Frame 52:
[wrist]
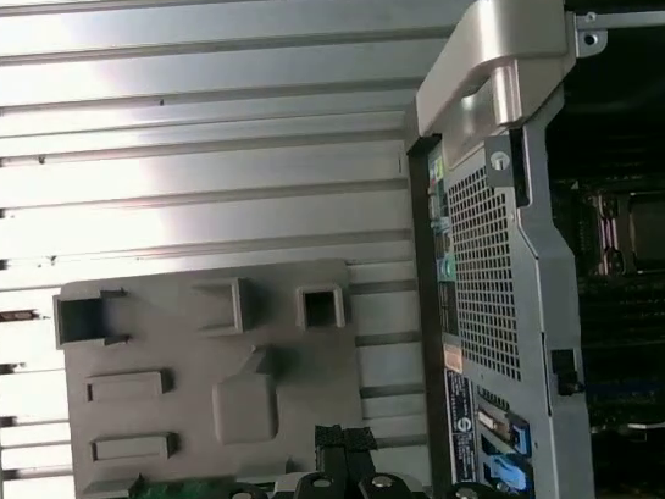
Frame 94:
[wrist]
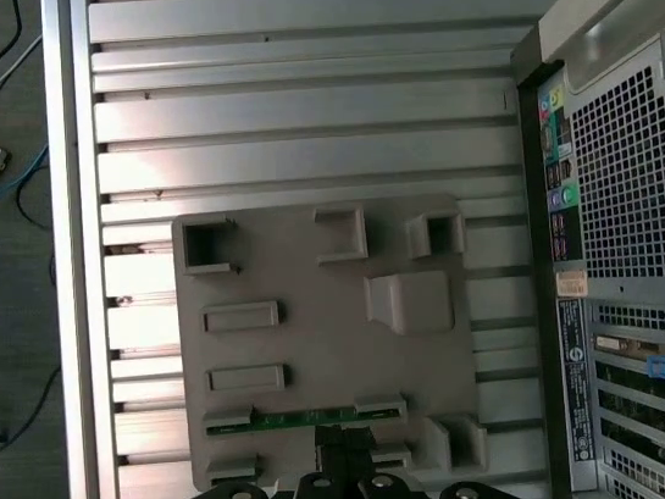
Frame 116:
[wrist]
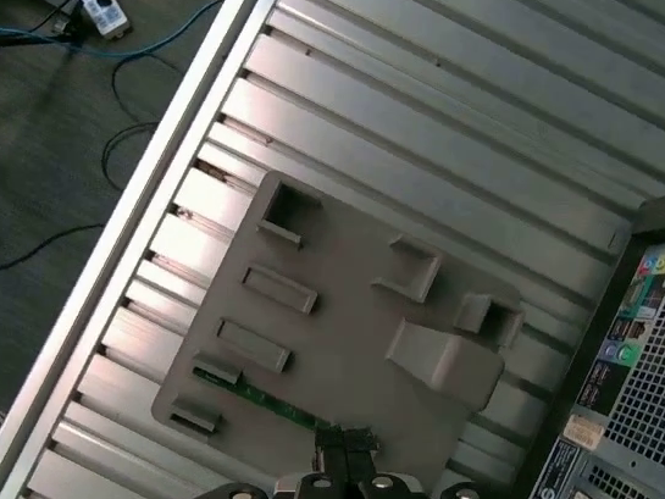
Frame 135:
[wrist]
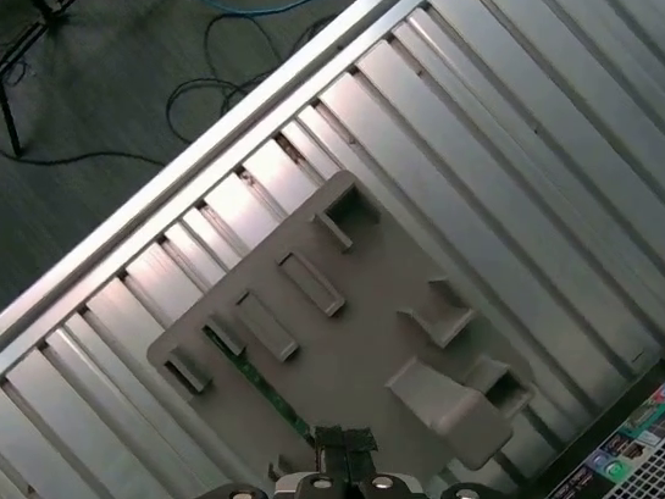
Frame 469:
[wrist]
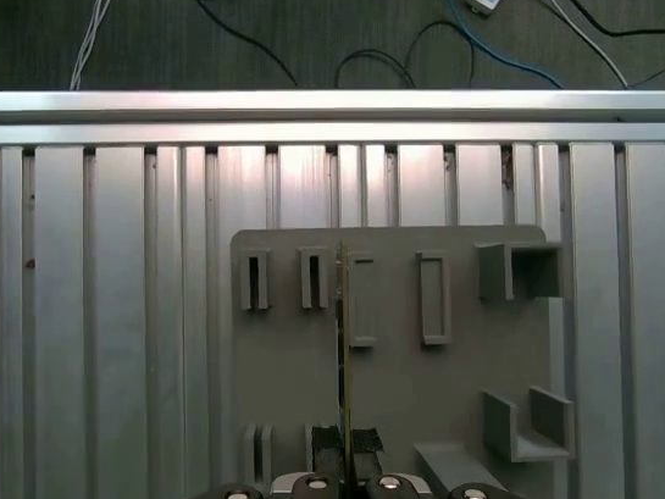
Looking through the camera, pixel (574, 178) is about three hundred thirty-seven millimetres away.
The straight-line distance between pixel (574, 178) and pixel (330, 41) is nine hundred ninety-nine millimetres.
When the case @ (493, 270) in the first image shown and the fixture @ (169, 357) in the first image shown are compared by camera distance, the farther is the fixture.
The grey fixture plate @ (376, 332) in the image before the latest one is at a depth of three hundred sixty-four millimetres.
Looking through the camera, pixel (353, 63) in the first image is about three hundred eighty-five millimetres away.
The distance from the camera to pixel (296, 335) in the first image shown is three hundred sixty-two millimetres.
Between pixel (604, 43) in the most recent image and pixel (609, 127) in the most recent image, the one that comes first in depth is pixel (609, 127) in the most recent image.
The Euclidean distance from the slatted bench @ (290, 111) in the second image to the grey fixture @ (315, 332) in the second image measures one hundred seventy-two millimetres.
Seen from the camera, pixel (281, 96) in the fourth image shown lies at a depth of three hundred eighty-two millimetres.
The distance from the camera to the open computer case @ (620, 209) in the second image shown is two hundred eighty-nine millimetres.
